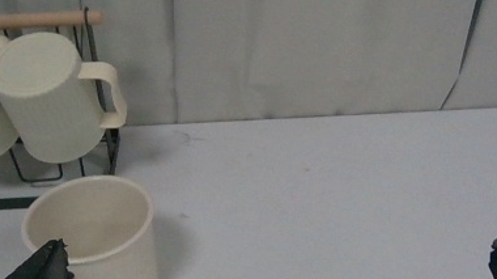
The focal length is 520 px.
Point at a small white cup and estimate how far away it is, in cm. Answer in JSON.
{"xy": [42, 83], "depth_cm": 42.0}
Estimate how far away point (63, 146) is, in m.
0.469
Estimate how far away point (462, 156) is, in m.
0.585
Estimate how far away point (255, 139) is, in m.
0.619
